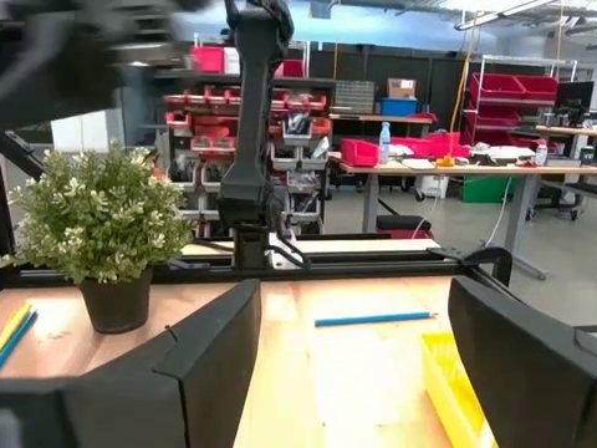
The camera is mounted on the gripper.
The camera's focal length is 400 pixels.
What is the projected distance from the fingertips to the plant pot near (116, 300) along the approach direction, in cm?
The plant pot near (116, 300) is 30.2cm ahead.
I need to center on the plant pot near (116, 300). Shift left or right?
Easy: left.
